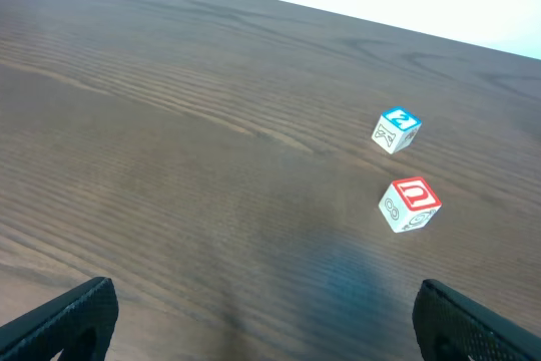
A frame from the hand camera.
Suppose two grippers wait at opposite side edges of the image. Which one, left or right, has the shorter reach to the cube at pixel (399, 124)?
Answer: right
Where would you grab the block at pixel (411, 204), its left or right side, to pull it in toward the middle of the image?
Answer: left
